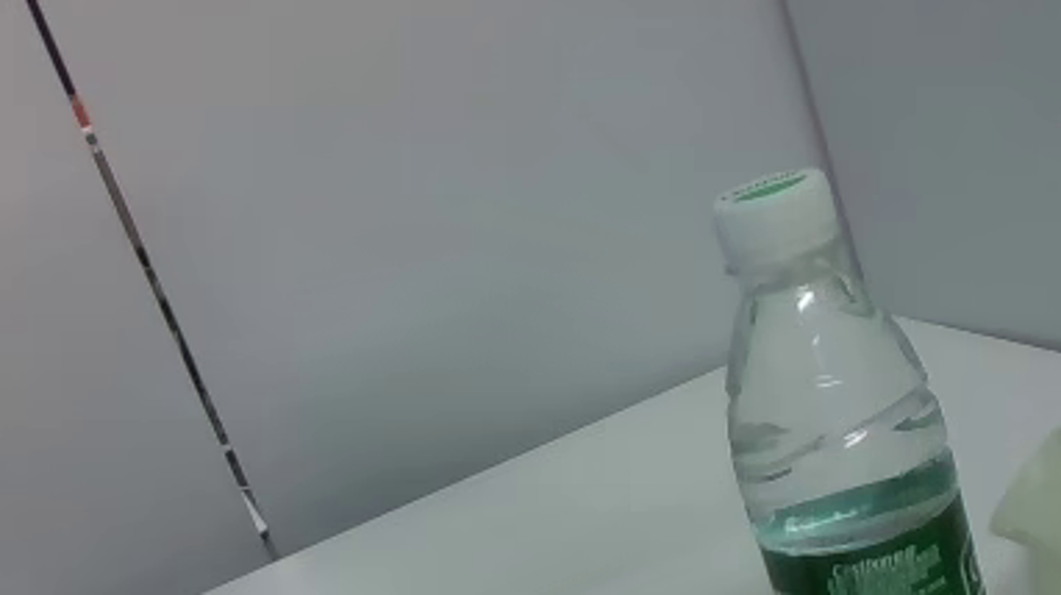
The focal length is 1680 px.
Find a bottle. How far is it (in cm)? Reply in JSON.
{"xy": [837, 429], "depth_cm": 44.7}
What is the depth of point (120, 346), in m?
0.83
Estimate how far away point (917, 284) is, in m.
0.88
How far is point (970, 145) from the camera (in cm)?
78.6
